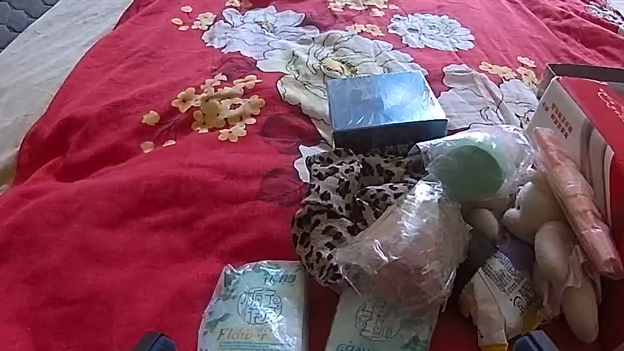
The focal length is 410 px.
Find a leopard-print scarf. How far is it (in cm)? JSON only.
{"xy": [346, 198], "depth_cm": 23.6}
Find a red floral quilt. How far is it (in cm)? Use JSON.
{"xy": [98, 218], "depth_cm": 26.6}
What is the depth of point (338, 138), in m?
0.257
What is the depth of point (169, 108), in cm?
35.7
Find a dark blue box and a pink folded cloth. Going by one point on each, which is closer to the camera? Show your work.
Dark blue box: at (386, 111), depth ≈ 26.5 cm
Pink folded cloth: at (580, 205), depth ≈ 19.9 cm
Depths: 19.9 < 26.5
Closer to the camera: pink folded cloth
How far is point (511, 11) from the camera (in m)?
0.532
